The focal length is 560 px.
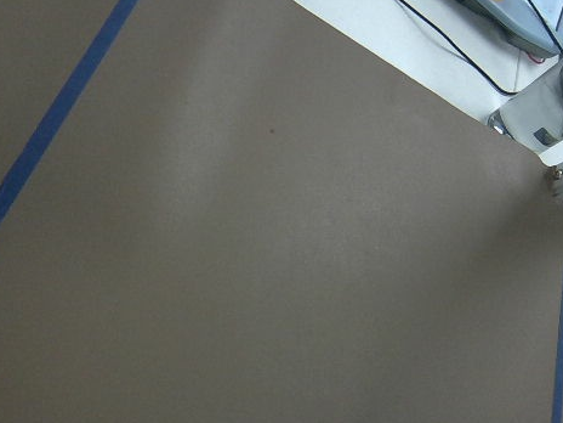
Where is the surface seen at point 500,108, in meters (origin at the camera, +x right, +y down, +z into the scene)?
(0.247, -0.115, 0.648)

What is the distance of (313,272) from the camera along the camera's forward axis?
36.0 centimetres

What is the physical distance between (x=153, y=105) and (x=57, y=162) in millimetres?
71

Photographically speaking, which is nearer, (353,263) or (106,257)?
(106,257)

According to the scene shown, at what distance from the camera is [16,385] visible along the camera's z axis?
264mm

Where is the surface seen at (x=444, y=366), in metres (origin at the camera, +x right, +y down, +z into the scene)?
(0.111, 0.105, 0.379)

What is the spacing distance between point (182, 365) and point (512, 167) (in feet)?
1.083

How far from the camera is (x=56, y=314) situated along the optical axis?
28.4cm

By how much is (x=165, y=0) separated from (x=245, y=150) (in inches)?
4.51

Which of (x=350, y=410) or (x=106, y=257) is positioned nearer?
(x=106, y=257)

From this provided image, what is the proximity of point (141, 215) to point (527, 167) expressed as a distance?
0.339 metres

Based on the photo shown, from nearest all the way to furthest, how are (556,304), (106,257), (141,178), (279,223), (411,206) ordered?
(106,257) < (141,178) < (279,223) < (411,206) < (556,304)

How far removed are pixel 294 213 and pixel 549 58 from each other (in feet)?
1.806

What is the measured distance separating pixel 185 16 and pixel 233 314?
0.667 ft

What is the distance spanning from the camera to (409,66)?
0.632m

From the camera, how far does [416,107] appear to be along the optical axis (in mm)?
457

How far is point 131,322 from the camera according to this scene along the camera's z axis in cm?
29.9

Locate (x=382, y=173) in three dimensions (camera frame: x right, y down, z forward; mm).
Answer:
(74, -28, 416)

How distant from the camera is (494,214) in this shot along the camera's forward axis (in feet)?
1.486

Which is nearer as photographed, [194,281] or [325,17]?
[194,281]

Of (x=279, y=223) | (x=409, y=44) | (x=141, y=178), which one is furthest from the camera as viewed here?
(x=409, y=44)

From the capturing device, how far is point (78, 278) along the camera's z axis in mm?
295

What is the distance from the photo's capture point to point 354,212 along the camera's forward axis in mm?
392
